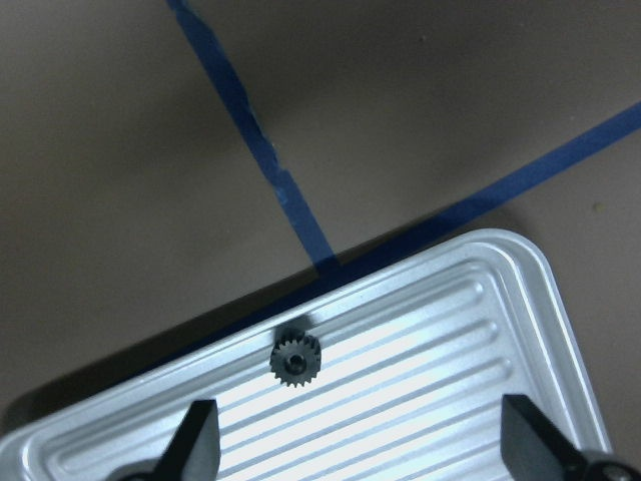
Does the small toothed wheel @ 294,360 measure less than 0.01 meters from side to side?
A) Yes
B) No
B) No

